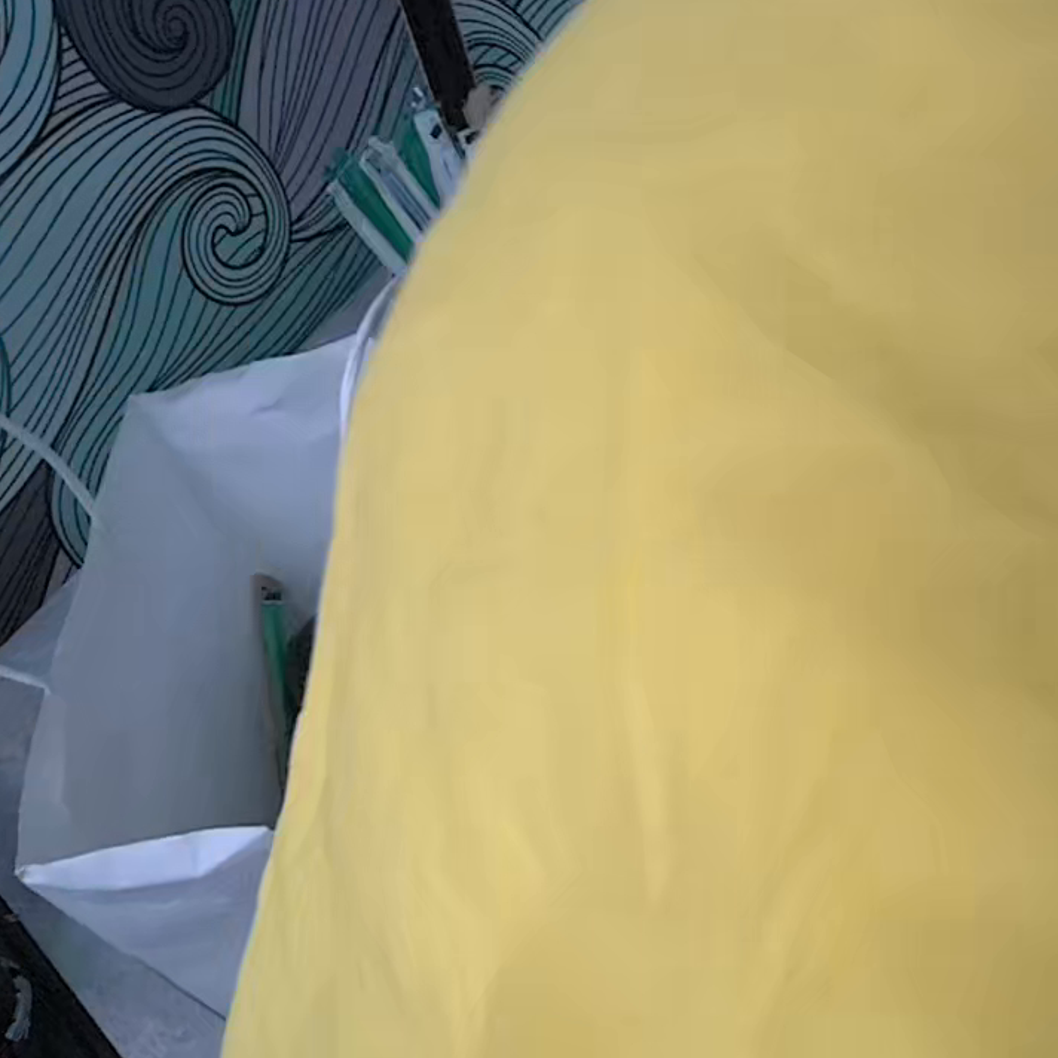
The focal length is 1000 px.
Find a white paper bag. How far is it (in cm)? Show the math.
Pixel: (149, 803)
Endpoints: (116, 947), (245, 367)
Span in pixels = sqrt((245 - 116)^2 + (947 - 367)^2) = 594 px
True span: about 22.4 cm
Distance = focal length * true span / span in pixels = 1000 * 22.4 / 594 = 37.7 cm
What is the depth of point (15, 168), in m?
0.72
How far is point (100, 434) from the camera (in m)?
0.85
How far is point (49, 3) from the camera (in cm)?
69.7
